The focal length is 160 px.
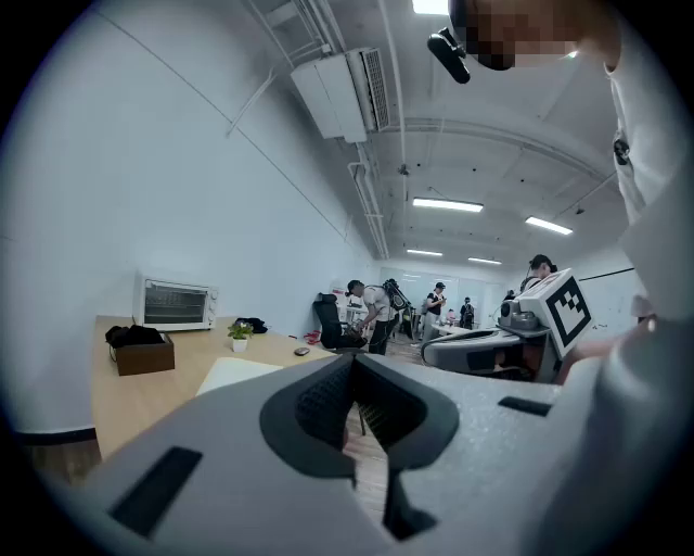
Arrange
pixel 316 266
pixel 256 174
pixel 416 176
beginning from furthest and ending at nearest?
pixel 416 176, pixel 316 266, pixel 256 174

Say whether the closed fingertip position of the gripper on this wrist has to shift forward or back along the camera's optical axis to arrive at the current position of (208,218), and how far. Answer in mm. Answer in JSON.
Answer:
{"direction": "forward", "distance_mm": 749}

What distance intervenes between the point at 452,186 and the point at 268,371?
160.80 inches

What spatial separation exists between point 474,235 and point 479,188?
2391mm

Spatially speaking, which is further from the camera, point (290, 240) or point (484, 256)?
point (484, 256)

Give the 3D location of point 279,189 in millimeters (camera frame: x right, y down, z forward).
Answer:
(-688, -836, 1426)

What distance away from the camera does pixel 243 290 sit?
1243 millimetres

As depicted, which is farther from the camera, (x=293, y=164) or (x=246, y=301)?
(x=293, y=164)

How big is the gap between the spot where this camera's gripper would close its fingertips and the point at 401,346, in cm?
394.6

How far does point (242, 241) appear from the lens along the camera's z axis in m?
1.16

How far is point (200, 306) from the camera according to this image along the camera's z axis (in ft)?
2.23

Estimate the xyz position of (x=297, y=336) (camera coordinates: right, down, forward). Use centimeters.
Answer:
(-70.6, 83.9, 209.6)

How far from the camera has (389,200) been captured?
4115mm

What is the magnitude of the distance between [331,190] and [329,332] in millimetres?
2171

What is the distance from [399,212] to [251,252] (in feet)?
14.34

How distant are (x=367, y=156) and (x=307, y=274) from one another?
1.81 metres

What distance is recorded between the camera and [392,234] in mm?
5650

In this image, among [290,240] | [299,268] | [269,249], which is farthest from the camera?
[299,268]

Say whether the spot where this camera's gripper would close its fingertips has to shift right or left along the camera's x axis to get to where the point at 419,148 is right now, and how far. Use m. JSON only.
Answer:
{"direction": "right", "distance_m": 1.178}

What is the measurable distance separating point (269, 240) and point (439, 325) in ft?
10.48

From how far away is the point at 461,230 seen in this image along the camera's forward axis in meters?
4.57

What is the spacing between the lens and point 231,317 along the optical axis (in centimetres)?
111.0

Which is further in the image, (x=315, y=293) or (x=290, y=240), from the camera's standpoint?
(x=315, y=293)

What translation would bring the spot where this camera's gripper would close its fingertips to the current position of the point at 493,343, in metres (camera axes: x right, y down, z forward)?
(0.121, 0.008, 0.001)

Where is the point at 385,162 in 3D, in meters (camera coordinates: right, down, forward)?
(0.696, -2.173, 2.760)

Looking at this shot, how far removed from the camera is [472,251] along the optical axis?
4.79m

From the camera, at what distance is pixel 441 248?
202.52 inches
